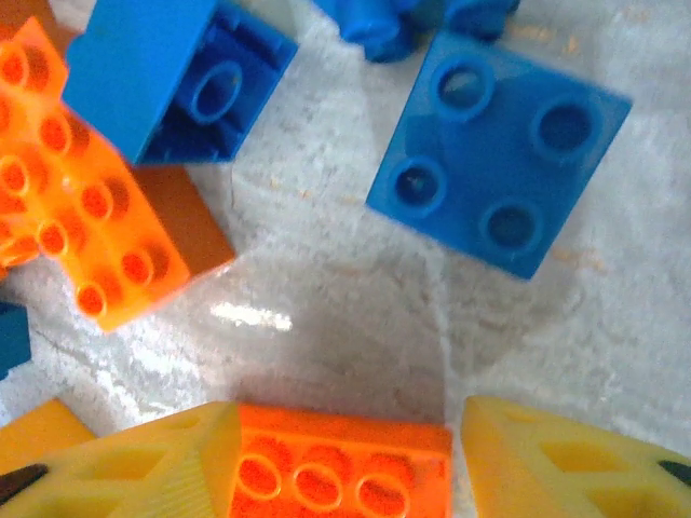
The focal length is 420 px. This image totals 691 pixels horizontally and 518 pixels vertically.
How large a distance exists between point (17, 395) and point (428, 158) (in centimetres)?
16.2

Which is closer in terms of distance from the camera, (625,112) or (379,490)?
(625,112)

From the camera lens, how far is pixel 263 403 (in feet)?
0.379

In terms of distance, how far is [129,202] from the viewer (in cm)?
8.9

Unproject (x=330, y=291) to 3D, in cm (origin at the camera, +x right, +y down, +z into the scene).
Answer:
(-0.4, 0.8, 10.2)

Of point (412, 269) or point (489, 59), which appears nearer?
point (489, 59)

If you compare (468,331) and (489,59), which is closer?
(489,59)

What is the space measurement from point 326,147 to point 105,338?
9.0cm

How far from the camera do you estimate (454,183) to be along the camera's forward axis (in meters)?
0.069

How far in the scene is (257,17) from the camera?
92 mm

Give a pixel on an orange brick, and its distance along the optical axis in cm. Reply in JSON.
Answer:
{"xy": [335, 475], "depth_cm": 9.7}

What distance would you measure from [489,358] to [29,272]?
0.448 ft

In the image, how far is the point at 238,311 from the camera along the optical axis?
0.364 ft

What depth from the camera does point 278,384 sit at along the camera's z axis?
11.3 centimetres

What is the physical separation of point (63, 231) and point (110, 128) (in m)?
0.032

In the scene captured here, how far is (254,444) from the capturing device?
0.104 meters

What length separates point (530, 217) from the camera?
2.54 inches

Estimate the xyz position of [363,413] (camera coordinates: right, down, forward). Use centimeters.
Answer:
(0.4, 3.9, 10.7)
